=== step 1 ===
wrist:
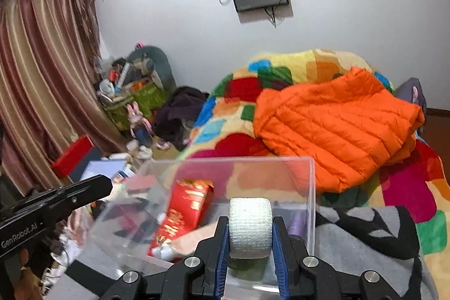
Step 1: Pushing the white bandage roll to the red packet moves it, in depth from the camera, farther
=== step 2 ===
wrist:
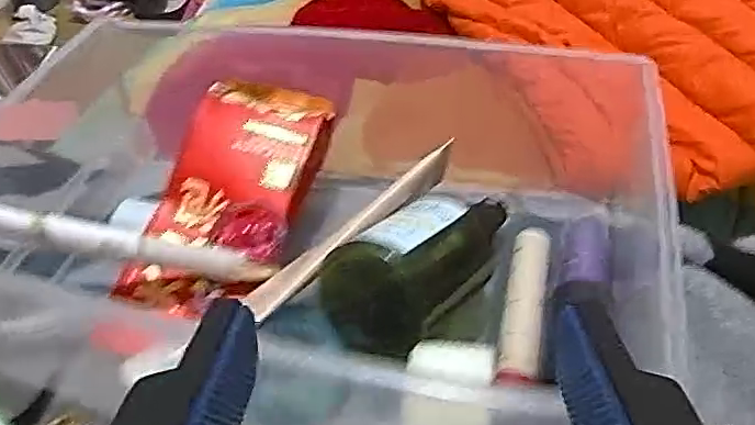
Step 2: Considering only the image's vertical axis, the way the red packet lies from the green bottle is up.
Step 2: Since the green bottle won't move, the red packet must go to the right in the image to meet it.
